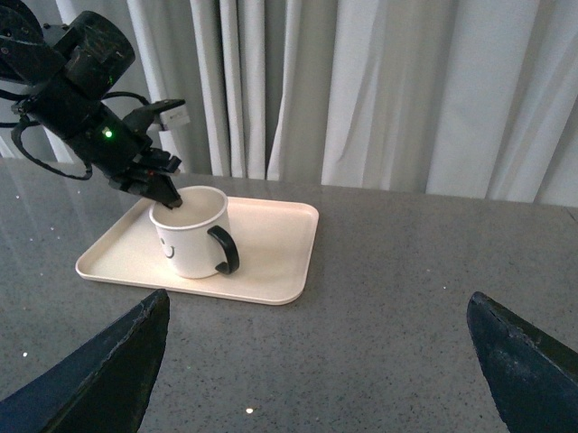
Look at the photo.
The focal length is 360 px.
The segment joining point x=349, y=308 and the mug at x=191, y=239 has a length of 0.200 metres.
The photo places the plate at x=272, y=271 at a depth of 0.472 metres.
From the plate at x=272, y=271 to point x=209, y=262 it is 0.082 metres.
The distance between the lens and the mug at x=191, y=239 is 0.419 metres.
